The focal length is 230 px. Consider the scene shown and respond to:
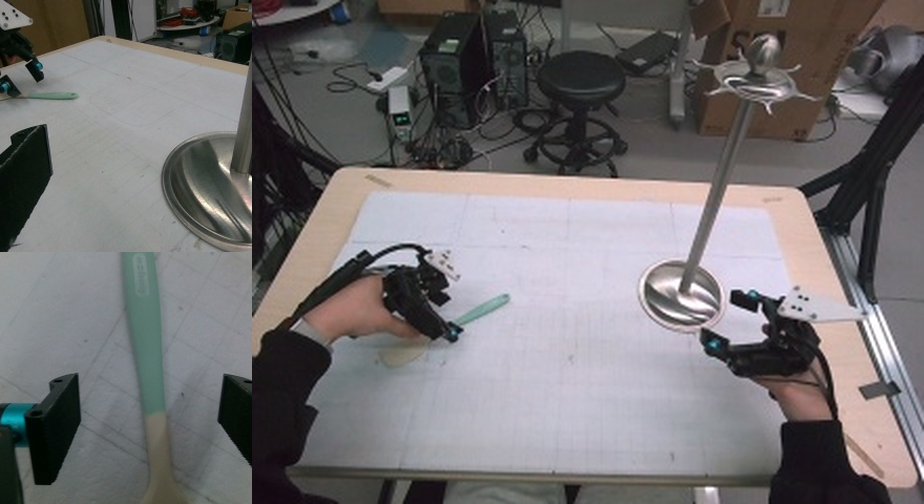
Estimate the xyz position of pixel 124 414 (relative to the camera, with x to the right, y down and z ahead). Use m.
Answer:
(-0.001, 0.019, 0.120)

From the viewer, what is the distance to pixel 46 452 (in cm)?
6.5

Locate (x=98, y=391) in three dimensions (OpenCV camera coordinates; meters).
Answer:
(-0.015, 0.007, 0.121)

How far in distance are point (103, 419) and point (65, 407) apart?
43mm

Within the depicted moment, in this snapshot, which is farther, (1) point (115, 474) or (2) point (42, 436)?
(1) point (115, 474)

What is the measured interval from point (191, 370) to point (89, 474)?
7.7cm

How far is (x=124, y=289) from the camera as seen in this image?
12.6 centimetres

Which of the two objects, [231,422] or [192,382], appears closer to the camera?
[231,422]

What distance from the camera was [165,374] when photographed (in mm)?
122

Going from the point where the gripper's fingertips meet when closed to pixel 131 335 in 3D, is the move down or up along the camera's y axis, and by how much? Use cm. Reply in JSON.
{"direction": "up", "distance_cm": 3.1}

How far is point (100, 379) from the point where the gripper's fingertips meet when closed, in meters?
0.027

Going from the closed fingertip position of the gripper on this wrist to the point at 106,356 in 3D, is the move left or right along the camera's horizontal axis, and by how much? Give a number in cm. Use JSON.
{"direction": "left", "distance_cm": 2.1}

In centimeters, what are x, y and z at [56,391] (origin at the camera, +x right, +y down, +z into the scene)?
(-2.4, 0.5, 7.9)

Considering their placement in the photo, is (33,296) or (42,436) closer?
(42,436)

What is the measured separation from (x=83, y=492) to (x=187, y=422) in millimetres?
65

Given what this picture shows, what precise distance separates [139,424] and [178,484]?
0.037 meters

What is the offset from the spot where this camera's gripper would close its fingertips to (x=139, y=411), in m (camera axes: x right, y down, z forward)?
(-0.004, 0.010, 0.007)

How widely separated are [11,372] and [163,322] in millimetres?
86

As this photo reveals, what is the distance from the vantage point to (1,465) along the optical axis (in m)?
0.053

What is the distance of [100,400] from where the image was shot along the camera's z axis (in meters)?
0.121

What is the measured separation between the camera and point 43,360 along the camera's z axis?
12.3 cm

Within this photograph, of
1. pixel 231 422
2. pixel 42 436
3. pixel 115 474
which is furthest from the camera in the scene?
pixel 115 474

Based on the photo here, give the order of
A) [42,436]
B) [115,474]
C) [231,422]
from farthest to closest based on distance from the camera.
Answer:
1. [115,474]
2. [231,422]
3. [42,436]

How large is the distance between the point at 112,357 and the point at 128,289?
39 millimetres

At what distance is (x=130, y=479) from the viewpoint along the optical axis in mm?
117

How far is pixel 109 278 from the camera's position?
0.127 metres

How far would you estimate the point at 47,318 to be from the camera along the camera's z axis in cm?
12.5
